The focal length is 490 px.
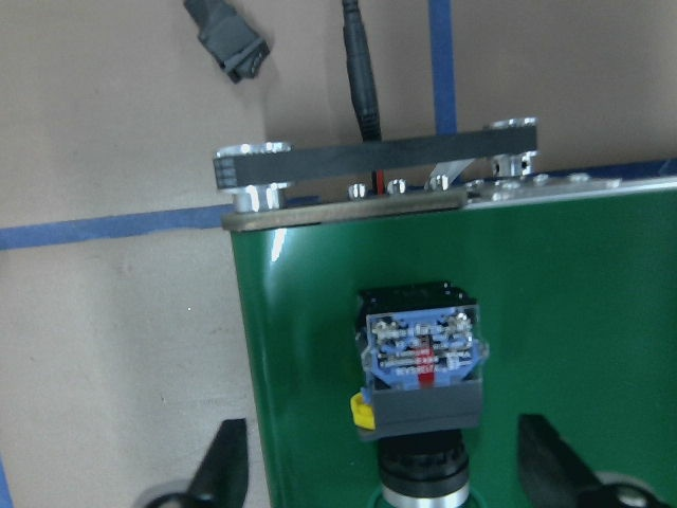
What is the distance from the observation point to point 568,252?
0.555 feet

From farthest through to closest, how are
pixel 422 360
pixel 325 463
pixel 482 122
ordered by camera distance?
pixel 482 122 → pixel 325 463 → pixel 422 360

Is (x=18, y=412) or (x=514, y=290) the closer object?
(x=514, y=290)

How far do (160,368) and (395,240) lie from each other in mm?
145

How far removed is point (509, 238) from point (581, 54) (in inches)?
4.67

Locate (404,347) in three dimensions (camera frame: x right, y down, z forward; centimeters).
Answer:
(2.0, 2.9, 15.6)

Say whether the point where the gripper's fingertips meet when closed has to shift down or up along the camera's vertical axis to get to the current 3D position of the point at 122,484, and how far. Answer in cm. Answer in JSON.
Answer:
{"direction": "down", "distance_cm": 6.0}

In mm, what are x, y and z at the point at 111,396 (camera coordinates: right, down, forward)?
(-113, 69, 242)

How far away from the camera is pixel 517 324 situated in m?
0.173

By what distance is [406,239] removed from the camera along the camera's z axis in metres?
0.163

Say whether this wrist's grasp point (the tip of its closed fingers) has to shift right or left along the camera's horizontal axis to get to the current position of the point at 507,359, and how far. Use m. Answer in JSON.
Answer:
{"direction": "right", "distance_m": 0.047}

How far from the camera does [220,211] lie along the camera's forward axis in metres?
0.228

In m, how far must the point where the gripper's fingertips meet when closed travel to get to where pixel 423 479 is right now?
0.022

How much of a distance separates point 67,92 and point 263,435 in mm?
169

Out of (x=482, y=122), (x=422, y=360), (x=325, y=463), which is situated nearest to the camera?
(x=422, y=360)

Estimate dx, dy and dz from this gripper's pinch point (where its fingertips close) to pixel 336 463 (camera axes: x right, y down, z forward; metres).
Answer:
(-0.014, 0.017, 0.017)

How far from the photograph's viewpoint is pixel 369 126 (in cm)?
21.9

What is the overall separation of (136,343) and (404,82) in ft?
0.580

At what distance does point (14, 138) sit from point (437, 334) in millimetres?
201

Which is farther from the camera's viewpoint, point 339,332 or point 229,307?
point 229,307

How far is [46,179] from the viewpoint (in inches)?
8.69

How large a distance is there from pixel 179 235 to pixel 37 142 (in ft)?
0.239

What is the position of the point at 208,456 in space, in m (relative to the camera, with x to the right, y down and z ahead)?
(-0.034, 0.051, 0.125)

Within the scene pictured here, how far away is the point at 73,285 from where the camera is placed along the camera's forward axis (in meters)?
0.230

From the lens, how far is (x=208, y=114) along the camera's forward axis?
22.0 cm

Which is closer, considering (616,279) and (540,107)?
(616,279)

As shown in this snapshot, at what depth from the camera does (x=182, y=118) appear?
0.720ft
